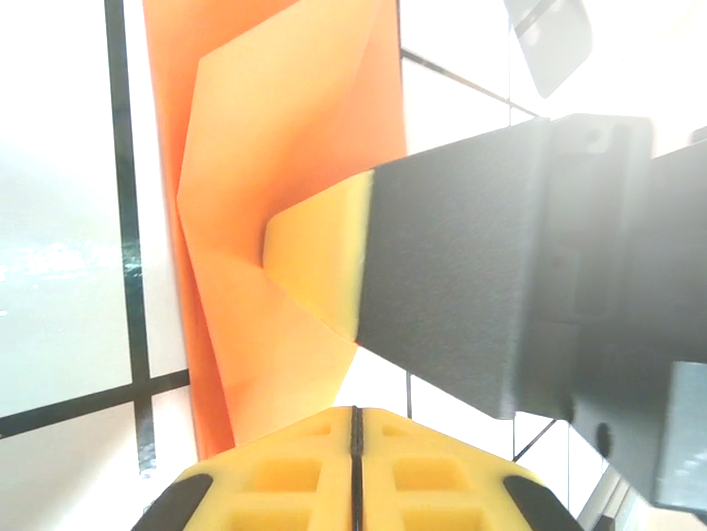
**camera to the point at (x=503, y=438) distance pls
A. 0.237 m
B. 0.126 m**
A

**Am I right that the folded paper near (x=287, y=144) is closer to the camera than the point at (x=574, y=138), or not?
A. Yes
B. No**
B

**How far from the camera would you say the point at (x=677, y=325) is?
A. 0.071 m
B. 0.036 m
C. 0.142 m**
A

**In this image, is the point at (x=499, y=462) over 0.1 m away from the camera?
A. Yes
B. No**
B

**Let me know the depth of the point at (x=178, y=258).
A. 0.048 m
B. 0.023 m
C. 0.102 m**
C

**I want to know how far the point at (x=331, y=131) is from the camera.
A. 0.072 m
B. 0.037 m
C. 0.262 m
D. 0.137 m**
D

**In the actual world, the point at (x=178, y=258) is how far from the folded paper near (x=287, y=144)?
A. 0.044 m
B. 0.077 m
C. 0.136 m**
A

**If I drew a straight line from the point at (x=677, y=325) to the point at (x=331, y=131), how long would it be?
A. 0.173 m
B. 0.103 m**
B

